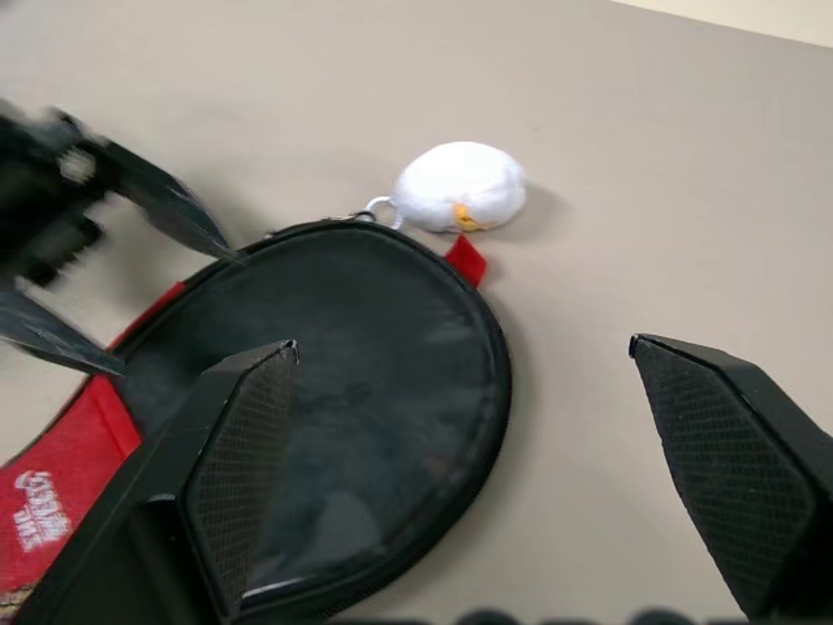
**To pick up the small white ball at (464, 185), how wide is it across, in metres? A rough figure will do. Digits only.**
0.07

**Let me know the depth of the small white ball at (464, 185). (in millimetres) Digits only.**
266

